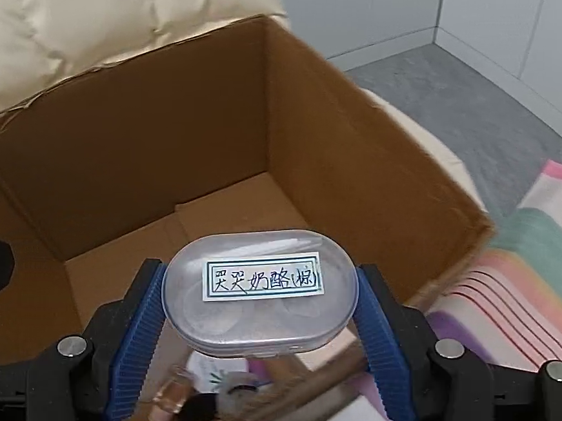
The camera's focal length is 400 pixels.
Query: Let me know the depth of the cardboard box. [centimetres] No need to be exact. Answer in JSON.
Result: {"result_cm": 43}
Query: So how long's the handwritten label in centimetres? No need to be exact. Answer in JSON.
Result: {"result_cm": 4}
